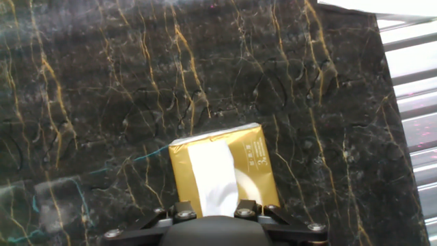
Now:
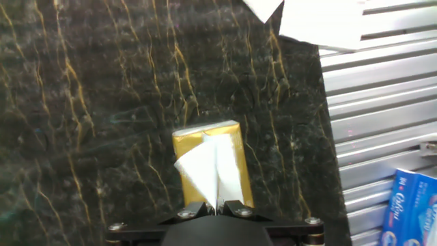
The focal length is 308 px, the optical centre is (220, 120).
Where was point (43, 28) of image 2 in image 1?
[14, 19]
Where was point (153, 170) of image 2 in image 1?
[153, 192]
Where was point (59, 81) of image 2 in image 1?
[34, 82]
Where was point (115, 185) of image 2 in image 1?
[103, 211]
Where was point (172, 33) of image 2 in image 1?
[171, 12]
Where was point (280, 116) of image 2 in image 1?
[326, 115]
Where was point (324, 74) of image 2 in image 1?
[388, 53]
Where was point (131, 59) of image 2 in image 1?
[120, 50]
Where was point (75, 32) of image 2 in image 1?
[52, 20]
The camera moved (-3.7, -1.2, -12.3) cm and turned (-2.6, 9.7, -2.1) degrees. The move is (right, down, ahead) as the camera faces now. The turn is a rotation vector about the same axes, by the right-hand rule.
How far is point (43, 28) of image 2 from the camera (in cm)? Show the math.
Match in image 1: (14, 19)
Lens distortion: small
With the camera's turn undone = (14, 19) rotated by (2.6, -9.7, 2.1) degrees = (-72, -23)
Shift in x = -72 − 43 = -115 px
Pixels from centre = -72 − 220 = -292 px
Depth = (focal length × move right − pixels from centre × move ahead) ÷ shift = (308 × (-3.7) − (-292) × (-12.3)) ÷ (-115) = (-1139.6 − 3591.6) ÷ (-115) = -4731.2 ÷ (-115) = 41.1 cm
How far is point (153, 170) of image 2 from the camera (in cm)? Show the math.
Match in image 1: (153, 192)
Lens distortion: small
With the camera's turn undone = (153, 192) rotated by (2.6, -9.7, 2.1) degrees = (94, 177)
Shift in x = 94 − 153 = -59 px
Pixels from centre = 94 − 220 = -126 px
Depth = (focal length × move right − pixels from centre × move ahead) ÷ shift = (308 × (-3.7) − (-126) × (-12.3)) ÷ (-59) = (-1139.6 − 1549.8) ÷ (-59) = -2689.4 ÷ (-59) = 45.6 cm
